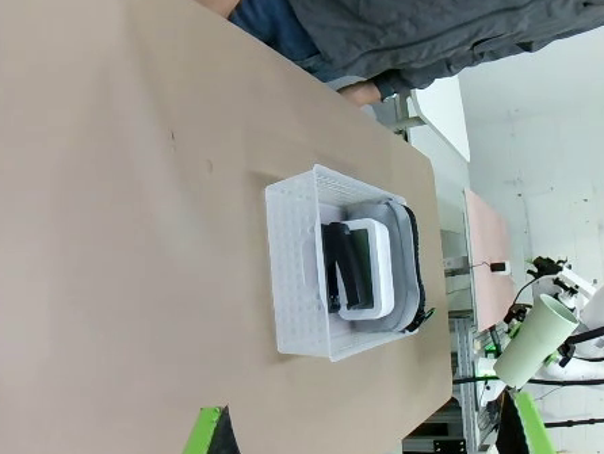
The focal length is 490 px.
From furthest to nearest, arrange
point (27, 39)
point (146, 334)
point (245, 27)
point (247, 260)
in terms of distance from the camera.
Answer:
point (245, 27) → point (247, 260) → point (146, 334) → point (27, 39)

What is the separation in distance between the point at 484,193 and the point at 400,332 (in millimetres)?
2973

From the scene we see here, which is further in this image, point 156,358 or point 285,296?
point 285,296

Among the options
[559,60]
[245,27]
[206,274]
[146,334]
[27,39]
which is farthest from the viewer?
[559,60]

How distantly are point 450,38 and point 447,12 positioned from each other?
56 millimetres

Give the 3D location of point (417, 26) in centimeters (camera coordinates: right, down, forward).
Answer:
(16.7, -29.9, 67.2)

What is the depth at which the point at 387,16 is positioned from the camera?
659 mm

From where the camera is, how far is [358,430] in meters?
0.680

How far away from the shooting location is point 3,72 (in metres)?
0.303

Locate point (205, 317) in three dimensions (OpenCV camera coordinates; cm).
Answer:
(-9.3, 8.5, 45.6)

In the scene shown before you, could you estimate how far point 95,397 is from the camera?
0.336 meters

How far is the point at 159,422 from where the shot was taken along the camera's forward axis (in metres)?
0.384

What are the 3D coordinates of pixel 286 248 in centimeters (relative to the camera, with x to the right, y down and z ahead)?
(-1.7, 2.4, 54.4)

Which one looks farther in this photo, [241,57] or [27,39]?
[241,57]

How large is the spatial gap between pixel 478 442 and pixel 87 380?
1.904 metres

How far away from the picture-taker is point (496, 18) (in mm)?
641

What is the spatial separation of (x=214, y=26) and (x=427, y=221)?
714 millimetres

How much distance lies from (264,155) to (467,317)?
1.592m

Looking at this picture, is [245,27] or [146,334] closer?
[146,334]

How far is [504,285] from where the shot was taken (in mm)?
2297

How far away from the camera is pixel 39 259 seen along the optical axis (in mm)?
318

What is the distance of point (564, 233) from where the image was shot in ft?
9.900

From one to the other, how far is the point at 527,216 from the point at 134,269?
327.1 cm
